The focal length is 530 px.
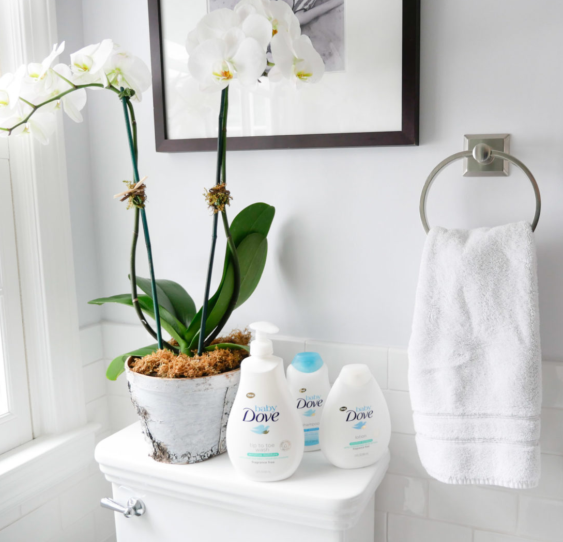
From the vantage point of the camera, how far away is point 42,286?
1.11 meters

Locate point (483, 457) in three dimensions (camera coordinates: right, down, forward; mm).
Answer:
(304, 281, 793)

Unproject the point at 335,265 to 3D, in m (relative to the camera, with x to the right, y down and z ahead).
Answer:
(0.10, -0.01, 1.02)

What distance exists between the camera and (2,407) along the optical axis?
1.09 meters

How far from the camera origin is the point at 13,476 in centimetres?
103

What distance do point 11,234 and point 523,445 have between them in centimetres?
101

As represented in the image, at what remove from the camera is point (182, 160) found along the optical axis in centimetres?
112

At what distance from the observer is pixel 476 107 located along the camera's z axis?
0.89 meters

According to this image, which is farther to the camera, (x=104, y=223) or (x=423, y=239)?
(x=104, y=223)

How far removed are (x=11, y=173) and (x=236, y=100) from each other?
48 cm

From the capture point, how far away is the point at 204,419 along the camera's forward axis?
0.89 meters

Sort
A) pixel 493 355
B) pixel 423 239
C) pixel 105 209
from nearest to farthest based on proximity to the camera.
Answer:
pixel 493 355 → pixel 423 239 → pixel 105 209

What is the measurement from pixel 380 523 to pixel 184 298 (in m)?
0.60

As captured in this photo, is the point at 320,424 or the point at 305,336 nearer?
the point at 320,424

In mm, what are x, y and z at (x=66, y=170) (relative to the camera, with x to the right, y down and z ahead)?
(-470, -220, 1152)

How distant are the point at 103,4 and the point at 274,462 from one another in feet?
3.34

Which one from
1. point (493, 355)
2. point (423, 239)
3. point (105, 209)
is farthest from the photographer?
point (105, 209)

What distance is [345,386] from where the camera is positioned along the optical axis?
0.84m

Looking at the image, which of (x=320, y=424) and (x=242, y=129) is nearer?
(x=320, y=424)

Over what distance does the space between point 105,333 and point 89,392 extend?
5.6 inches

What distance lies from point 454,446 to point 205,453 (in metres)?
0.41

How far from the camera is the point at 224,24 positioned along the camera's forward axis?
0.79 metres

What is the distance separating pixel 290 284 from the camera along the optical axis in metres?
1.06
